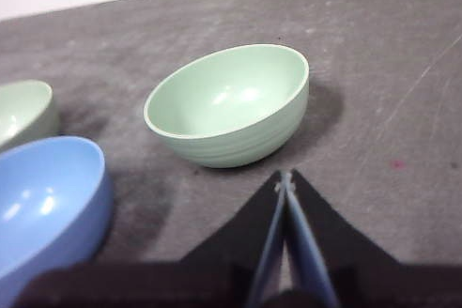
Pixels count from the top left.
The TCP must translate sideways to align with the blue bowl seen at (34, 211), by 198 mm to the left.
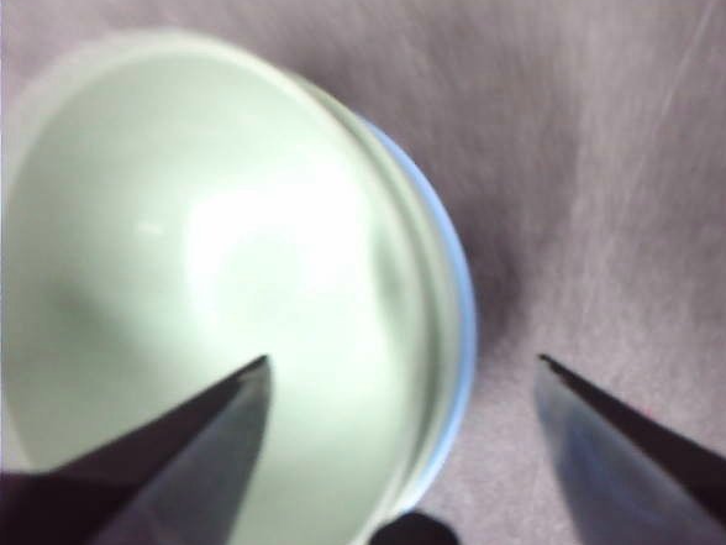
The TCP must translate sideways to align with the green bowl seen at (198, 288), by 79 mm to the left.
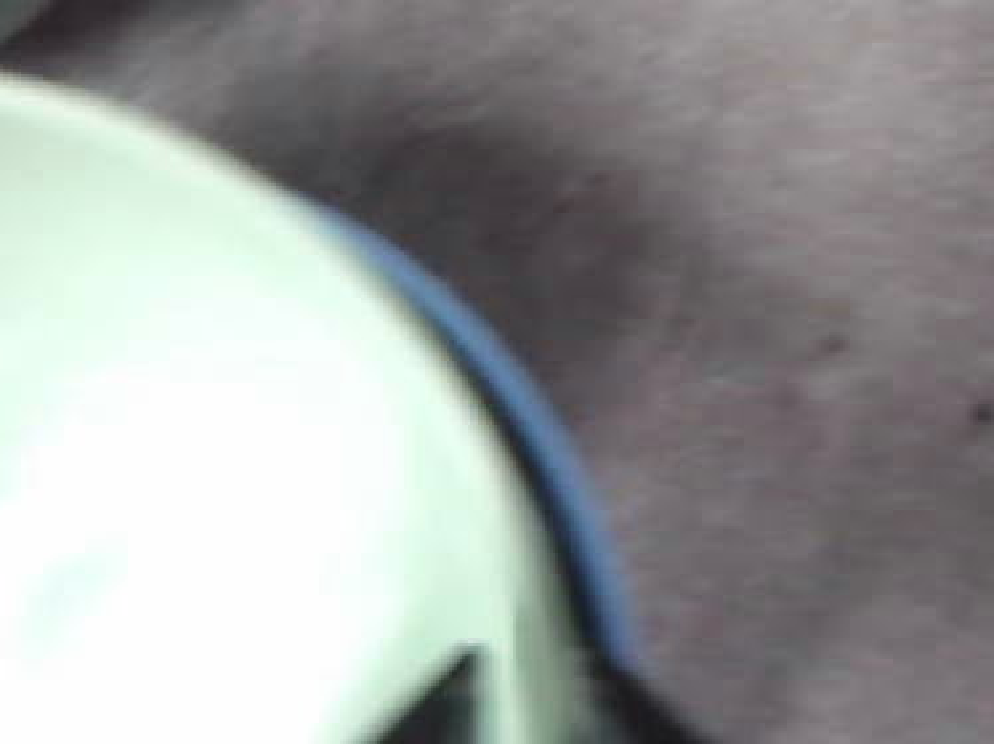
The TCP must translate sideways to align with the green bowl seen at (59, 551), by 68 mm to the left.
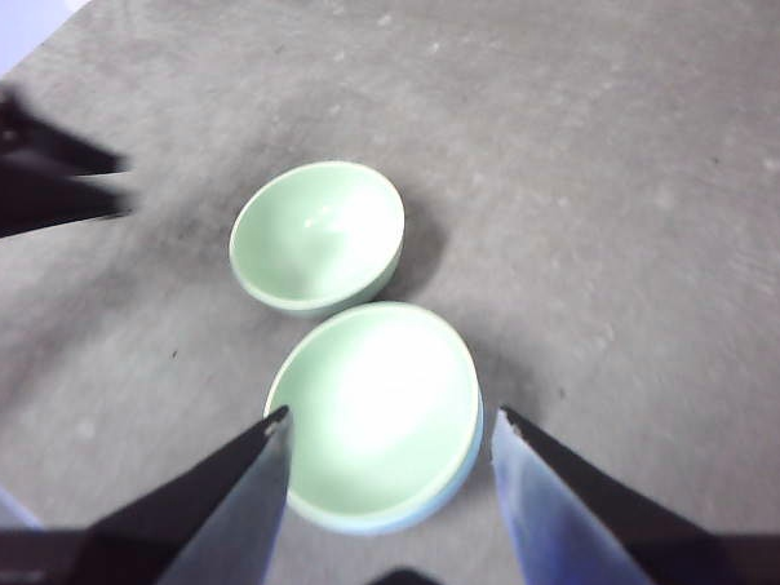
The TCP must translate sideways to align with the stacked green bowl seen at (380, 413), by 9 mm to the left.
